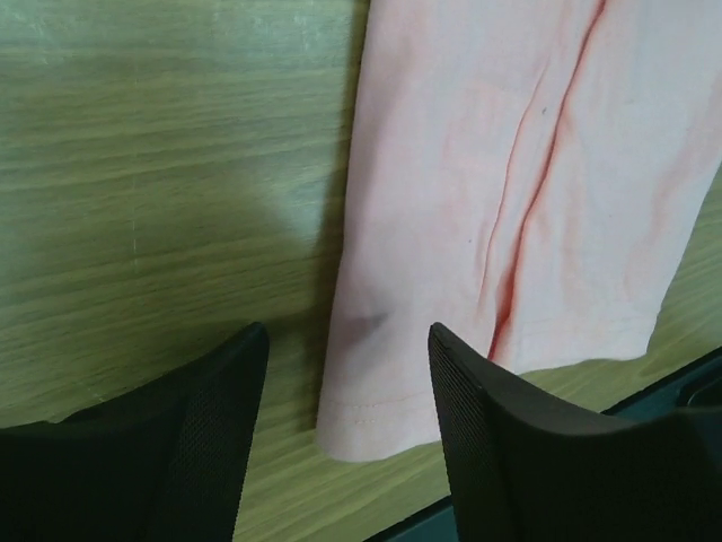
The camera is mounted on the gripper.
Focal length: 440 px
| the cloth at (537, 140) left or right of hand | Right. |
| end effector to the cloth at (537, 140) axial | 8cm. |
